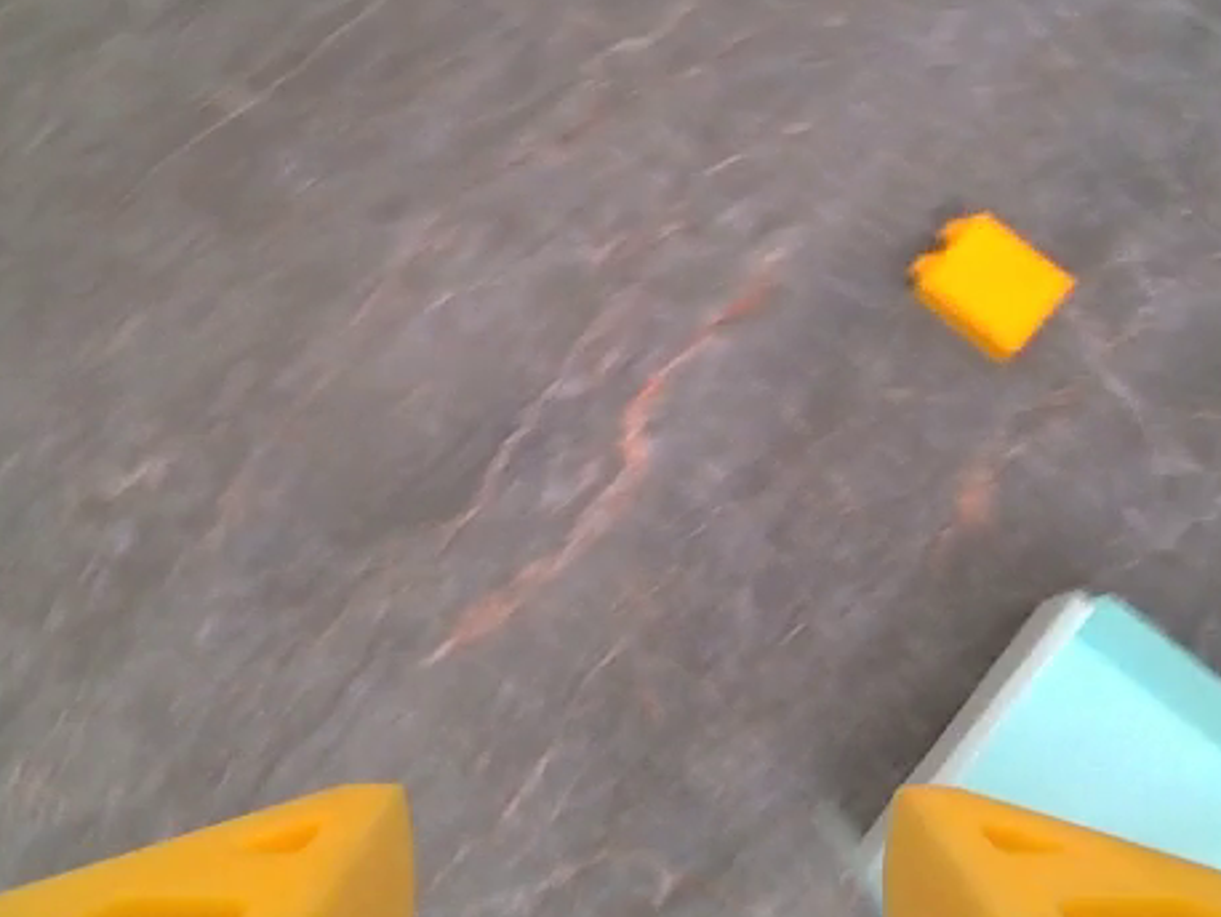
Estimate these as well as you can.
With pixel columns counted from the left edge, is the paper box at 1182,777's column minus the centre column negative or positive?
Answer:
positive
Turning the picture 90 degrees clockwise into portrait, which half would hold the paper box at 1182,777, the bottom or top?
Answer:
bottom
